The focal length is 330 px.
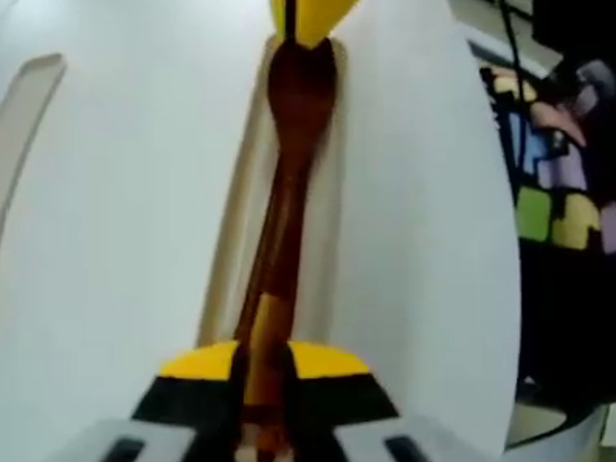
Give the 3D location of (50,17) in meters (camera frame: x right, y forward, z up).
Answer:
(-0.265, 0.203, 0.221)

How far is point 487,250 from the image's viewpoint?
170 millimetres

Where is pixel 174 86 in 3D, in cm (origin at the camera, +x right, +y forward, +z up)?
(-8.5, 18.2, 9.3)

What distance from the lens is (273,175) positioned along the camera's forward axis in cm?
16.7

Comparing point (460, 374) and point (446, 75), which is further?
point (446, 75)

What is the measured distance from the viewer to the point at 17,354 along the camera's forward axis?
4.48 inches

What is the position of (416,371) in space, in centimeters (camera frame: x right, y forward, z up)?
(5.5, 14.3, -6.9)

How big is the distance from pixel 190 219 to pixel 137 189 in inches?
1.42

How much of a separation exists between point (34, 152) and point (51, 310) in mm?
109

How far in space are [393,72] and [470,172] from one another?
0.297 ft

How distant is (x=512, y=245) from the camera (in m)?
0.17

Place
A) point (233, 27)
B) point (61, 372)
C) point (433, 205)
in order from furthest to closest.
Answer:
1. point (233, 27)
2. point (433, 205)
3. point (61, 372)

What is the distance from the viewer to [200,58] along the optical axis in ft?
0.64

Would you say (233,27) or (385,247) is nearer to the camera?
(385,247)

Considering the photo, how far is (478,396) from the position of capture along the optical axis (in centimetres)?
14.2

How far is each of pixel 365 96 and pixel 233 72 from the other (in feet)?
0.29

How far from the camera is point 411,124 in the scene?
0.19 meters

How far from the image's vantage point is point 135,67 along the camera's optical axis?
186mm

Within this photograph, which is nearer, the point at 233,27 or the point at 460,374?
the point at 460,374

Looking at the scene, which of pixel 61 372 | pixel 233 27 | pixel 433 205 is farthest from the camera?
pixel 233 27

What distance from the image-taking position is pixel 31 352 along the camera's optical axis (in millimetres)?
116

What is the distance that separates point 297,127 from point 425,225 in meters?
0.09
